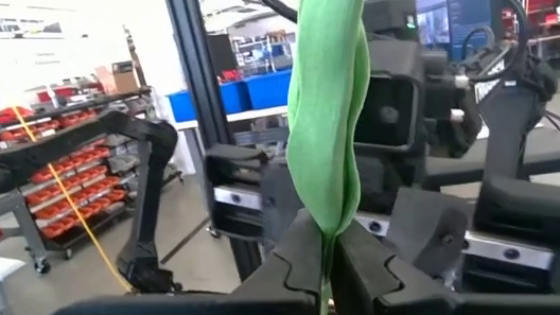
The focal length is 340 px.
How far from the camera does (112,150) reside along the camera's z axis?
369.5 cm

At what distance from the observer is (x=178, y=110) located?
2.360 m

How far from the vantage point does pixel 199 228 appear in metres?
3.040

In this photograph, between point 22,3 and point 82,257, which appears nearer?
point 82,257

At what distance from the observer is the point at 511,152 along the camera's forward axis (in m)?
0.421

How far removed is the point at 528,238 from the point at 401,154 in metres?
0.070

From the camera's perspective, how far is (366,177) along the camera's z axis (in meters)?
0.174

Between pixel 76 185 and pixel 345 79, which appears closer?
pixel 345 79

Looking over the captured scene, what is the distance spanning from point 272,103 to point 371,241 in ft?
7.115

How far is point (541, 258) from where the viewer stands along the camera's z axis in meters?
0.149

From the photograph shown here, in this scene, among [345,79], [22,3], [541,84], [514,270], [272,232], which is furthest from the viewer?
[22,3]

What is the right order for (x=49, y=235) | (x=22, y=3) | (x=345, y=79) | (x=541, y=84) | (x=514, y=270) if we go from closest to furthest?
1. (x=345, y=79)
2. (x=514, y=270)
3. (x=541, y=84)
4. (x=49, y=235)
5. (x=22, y=3)

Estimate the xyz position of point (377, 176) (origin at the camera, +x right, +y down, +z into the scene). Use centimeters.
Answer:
(5.0, 1.0, 17.4)

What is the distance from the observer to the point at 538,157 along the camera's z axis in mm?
744

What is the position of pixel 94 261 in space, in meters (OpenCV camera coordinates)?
(-1.521, 0.857, 2.827)

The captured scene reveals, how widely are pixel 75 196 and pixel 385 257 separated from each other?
3694 millimetres

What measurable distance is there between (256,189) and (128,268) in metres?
0.538

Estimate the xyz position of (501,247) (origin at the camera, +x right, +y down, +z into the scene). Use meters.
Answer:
(0.103, 0.042, 0.153)

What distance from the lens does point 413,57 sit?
0.161 m

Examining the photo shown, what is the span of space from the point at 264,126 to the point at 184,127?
913 millimetres

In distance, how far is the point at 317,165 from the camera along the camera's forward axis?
0.283ft

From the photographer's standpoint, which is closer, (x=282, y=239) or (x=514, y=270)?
(x=282, y=239)

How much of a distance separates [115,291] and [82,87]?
2463 mm
